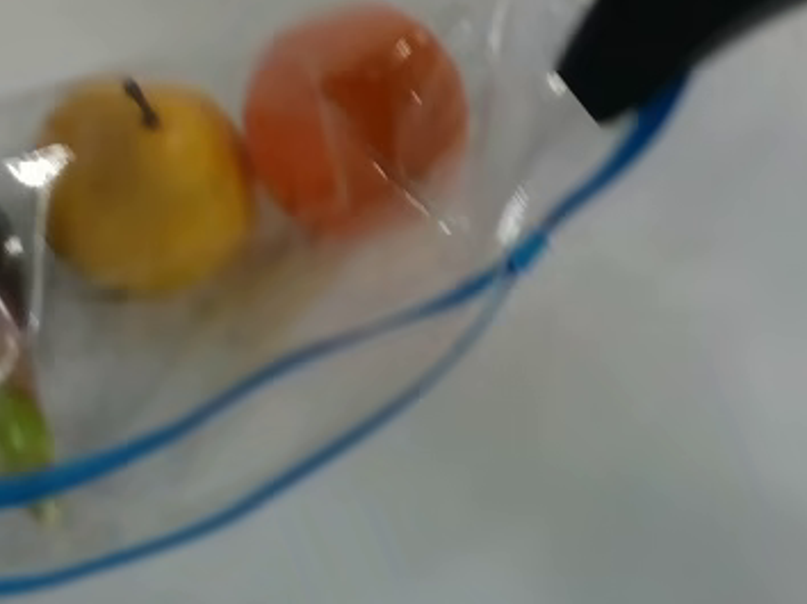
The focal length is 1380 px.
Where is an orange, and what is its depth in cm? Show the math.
Pixel: (356, 112)
Edge pixels: (253, 163), (453, 63)
Size in the image = √((453 − 253)² + (163 − 63)²) = 224 px
Actual size ≈ 7.6 cm
Distance = focal length × actual size / size in the image = 1380 × 7.6 / 224 = 46.8 cm
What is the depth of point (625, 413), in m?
0.443
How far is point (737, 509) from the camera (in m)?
0.419
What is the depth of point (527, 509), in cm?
42.5
